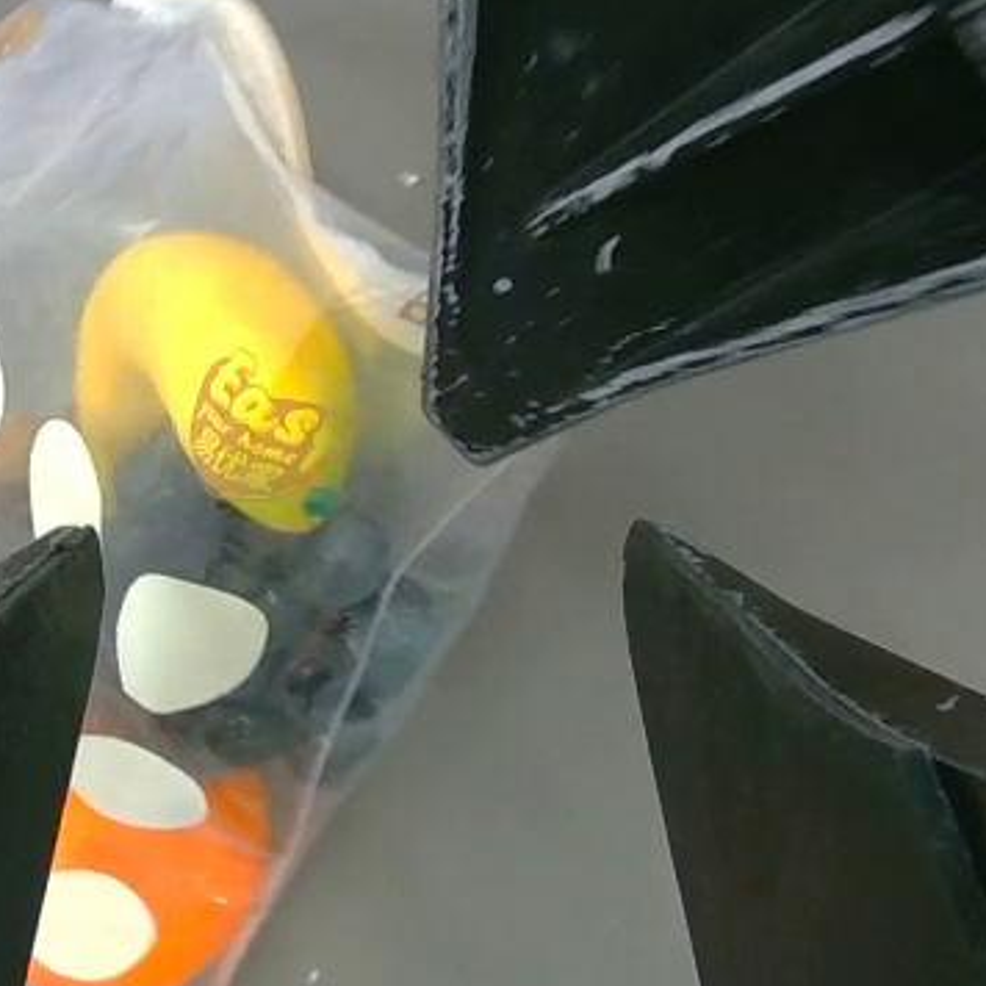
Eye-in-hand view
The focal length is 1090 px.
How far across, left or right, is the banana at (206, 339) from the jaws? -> Something like 2.6 cm to the left.
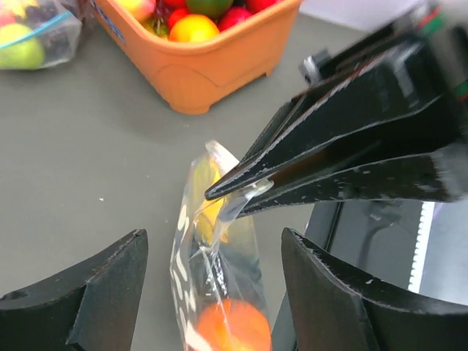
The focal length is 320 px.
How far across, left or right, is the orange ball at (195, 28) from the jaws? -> Something like 2.5 cm to the left.
